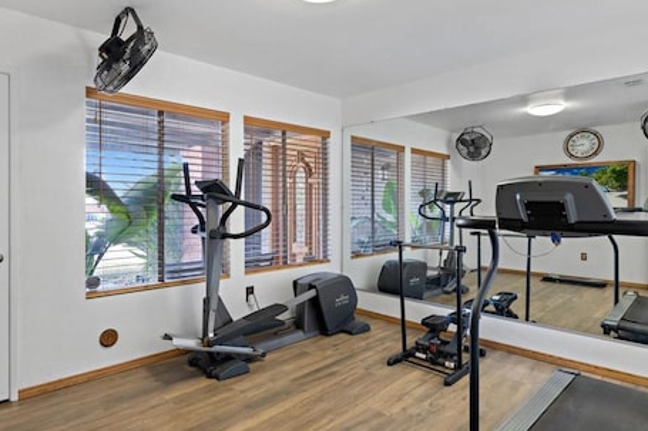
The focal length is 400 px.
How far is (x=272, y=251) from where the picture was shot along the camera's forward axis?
4.04 meters

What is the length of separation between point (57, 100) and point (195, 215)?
1.25m

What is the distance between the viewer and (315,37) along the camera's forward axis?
9.68ft

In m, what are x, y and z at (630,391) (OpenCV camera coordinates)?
(1.61, 0.94, 2.32)

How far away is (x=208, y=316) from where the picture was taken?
2881 mm

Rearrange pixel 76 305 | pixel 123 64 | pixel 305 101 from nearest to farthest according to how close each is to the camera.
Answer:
pixel 123 64, pixel 76 305, pixel 305 101

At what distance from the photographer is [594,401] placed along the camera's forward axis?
2.19 metres

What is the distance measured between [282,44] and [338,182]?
1947 mm

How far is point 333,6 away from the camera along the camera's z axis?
2484 millimetres

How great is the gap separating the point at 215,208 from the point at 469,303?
241cm

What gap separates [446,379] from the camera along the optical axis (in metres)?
2.85

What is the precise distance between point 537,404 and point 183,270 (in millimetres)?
2578

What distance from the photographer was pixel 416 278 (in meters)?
4.31

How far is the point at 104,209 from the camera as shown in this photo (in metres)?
2.84

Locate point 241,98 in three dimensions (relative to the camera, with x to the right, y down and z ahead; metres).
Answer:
(-0.78, -1.08, 3.67)

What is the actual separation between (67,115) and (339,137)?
2.88m

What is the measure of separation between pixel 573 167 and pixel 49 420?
13.2 feet

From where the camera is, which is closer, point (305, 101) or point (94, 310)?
point (94, 310)

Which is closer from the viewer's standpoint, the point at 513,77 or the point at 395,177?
the point at 513,77

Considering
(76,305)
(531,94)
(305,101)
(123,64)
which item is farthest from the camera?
(305,101)

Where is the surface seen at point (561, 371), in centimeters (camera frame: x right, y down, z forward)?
(140, 93, 255)

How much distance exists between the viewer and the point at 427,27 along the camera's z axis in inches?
112

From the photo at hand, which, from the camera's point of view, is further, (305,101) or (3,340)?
(305,101)
